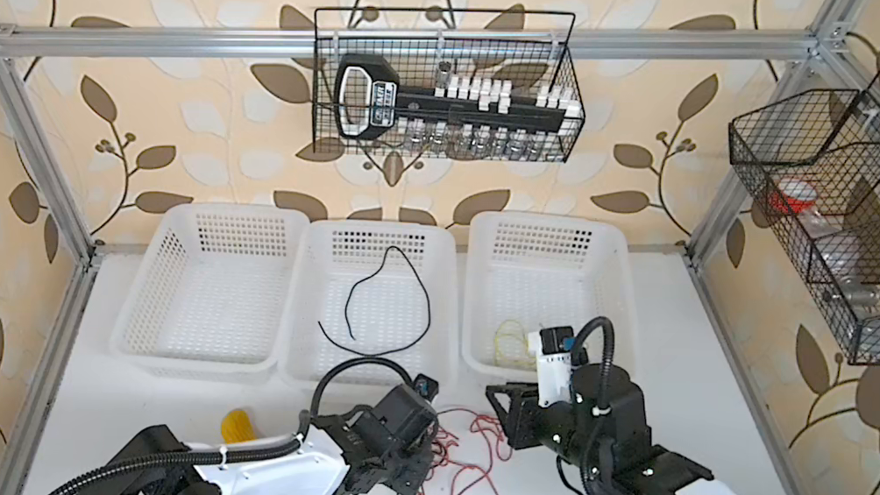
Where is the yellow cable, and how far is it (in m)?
(495, 334), 1.080 m
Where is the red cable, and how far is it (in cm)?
(486, 470), 93.8 cm
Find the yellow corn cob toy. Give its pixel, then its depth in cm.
(236, 425), 94.7 cm
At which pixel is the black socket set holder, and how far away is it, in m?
(371, 105), 0.861 m
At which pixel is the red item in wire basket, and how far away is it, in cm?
(791, 195), 82.0 cm
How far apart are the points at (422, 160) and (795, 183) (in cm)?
54.5
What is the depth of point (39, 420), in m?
1.02
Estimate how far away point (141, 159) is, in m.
1.11
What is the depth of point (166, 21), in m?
0.93
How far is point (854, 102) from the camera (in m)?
0.83
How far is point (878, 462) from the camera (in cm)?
84.5
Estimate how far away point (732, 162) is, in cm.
90.6
